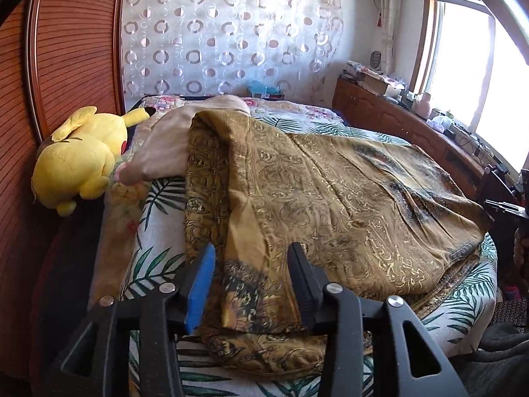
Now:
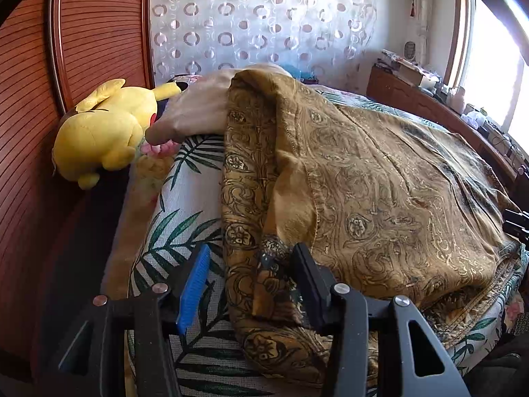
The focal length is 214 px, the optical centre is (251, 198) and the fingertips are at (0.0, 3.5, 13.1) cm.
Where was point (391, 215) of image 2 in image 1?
[331, 238]
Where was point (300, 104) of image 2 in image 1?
[251, 145]
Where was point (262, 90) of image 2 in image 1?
[217, 132]
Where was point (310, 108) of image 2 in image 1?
[260, 147]
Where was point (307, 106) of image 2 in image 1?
[257, 145]
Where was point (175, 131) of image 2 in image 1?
[144, 175]
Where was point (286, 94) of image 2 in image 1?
[238, 137]
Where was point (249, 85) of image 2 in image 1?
[207, 125]
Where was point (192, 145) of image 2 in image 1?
[159, 187]
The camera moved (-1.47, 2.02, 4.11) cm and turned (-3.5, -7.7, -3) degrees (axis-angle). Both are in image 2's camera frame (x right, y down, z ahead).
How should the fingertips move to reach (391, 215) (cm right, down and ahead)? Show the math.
Same point in image 1: (331, 238)
Lens distortion: too large to triangulate
Estimated depth ≈ 13.8 cm
Right of the camera ≈ 10.8 cm
Down from the camera ≈ 1.3 cm
From the fingertips = (right, down, depth) - fingertips = (10.8, 1.3, 13.8) - (0.0, 3.5, 13.1) = (10.8, -2.2, 0.7) cm
Between the fingers? no
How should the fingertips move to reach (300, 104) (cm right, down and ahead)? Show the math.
Same point in image 1: (251, 145)
Lens distortion: too large to triangulate
Estimated depth ≈ 20.5 cm
Right of the camera ≈ 5.2 cm
Down from the camera ≈ -9.9 cm
From the fingertips = (right, down, depth) - fingertips = (5.2, -9.9, 20.5) - (0.0, 3.5, 13.1) = (5.2, -13.4, 7.4) cm
Between the fingers? no
